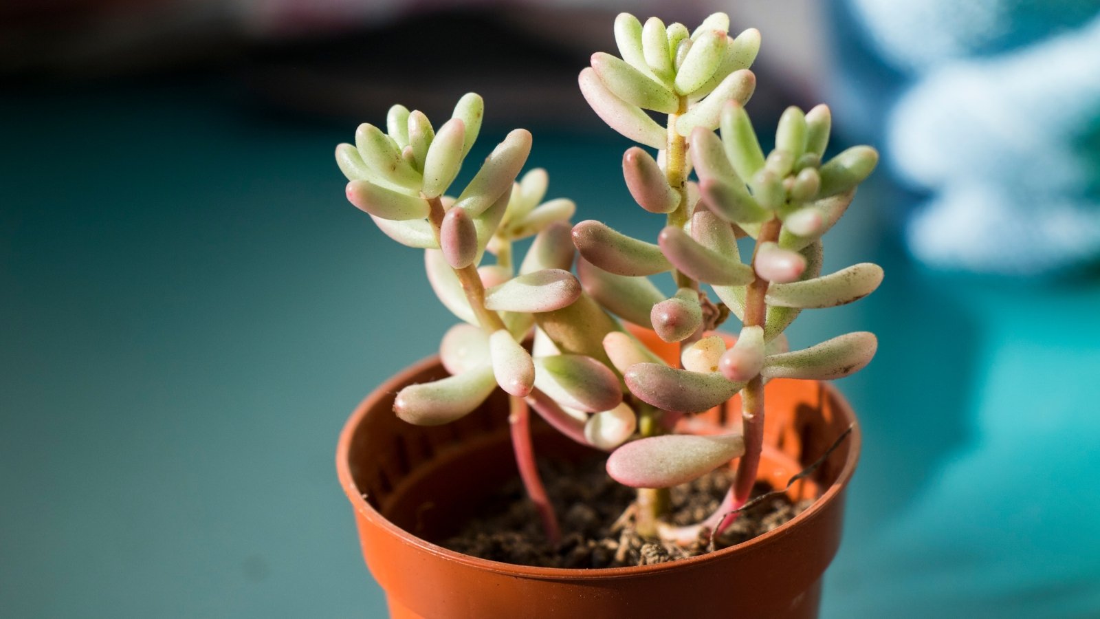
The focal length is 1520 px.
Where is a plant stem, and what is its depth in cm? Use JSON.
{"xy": [645, 411], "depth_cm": 27.0}
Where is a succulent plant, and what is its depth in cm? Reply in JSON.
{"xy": [623, 269], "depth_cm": 24.2}
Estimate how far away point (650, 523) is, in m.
0.28
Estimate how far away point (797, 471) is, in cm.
28.8
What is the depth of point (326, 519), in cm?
37.6
